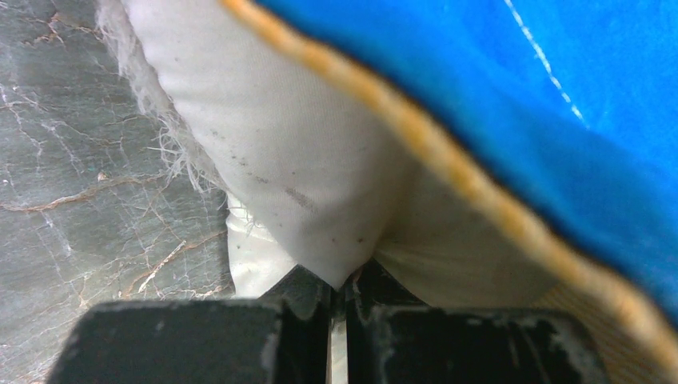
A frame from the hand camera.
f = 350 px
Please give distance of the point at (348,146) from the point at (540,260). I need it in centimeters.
My estimate is 9.4 cm.
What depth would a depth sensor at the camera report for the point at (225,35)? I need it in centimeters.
I'd say 12.3 cm.
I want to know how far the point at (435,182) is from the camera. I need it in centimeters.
12.6 cm or so.
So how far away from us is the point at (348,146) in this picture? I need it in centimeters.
Maybe 10.9 cm.
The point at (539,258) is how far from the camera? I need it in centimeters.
It's roughly 13.9 cm from the lens.
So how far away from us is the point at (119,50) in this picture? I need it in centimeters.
Approximately 14.3 cm.
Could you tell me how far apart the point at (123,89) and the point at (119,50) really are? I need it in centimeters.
approx 1.6 cm
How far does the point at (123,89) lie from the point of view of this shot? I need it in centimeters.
That's 15.0 cm.
